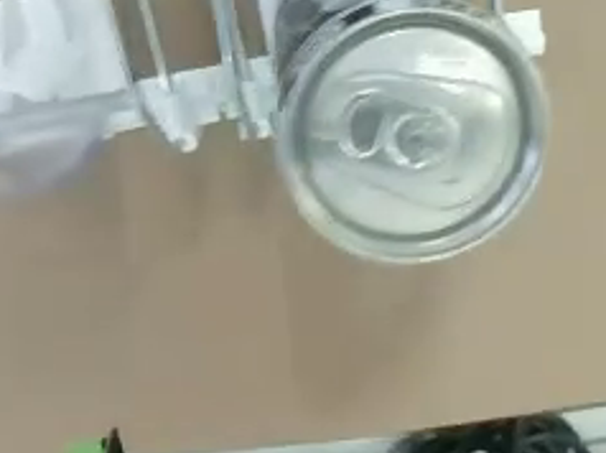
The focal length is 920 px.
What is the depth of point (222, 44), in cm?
31.7
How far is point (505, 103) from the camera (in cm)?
18.3
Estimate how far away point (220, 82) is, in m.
0.320
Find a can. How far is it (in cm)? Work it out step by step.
Pixel: (408, 92)
Opposite edges: (278, 103), (546, 103)
Size in pixels = 546 - 278 = 268 px
Physical size: about 5.4 cm
Distance from the camera = focal length * physical size / size in pixels = 920 * 5.4 / 268 = 18.5 cm
